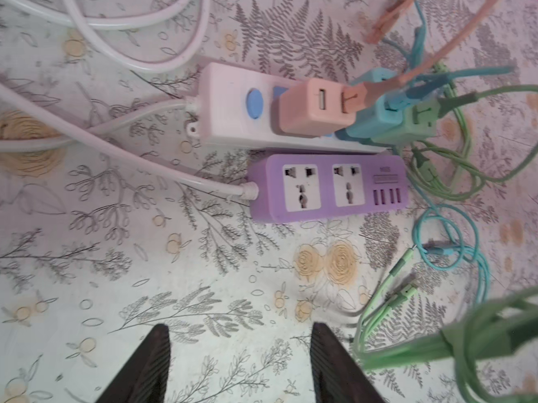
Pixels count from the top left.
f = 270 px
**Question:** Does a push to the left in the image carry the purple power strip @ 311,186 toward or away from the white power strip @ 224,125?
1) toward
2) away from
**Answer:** 1) toward

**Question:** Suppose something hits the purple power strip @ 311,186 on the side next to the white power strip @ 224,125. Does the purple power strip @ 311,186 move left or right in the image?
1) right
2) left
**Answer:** 1) right

